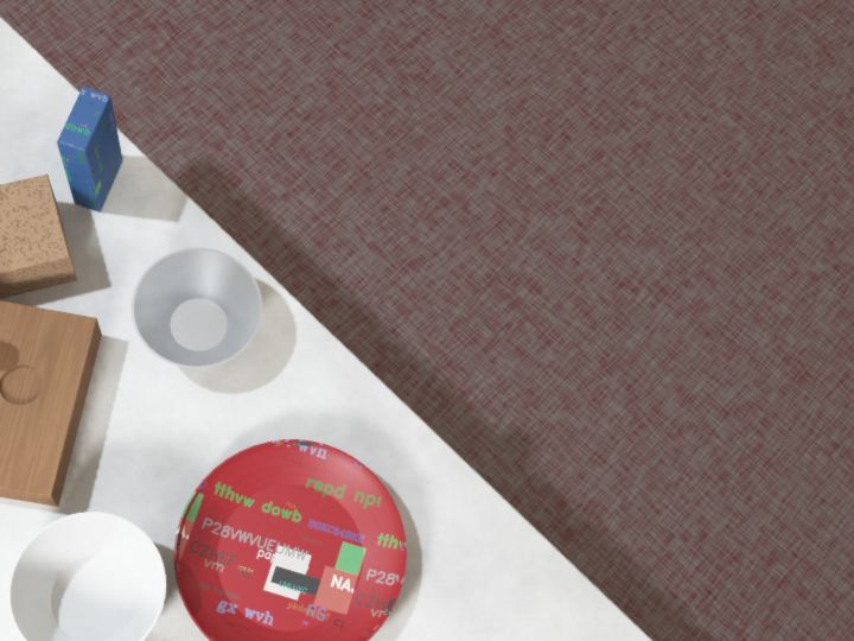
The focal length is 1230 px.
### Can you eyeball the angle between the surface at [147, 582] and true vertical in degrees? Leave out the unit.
37

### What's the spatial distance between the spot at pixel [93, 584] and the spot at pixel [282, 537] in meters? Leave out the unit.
0.169

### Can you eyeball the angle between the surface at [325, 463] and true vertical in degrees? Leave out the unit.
58

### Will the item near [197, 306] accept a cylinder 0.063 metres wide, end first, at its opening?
Yes.

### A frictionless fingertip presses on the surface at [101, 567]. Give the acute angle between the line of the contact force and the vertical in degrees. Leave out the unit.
0

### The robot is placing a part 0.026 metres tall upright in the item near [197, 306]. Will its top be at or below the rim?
Yes.

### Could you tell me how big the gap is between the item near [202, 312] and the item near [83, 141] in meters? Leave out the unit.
0.091

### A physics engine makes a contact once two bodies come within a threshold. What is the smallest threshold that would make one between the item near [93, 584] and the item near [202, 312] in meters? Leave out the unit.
0.144

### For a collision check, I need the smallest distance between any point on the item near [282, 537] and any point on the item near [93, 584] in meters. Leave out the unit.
0.013

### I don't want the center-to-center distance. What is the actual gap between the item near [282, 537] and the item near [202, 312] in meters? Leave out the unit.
0.079

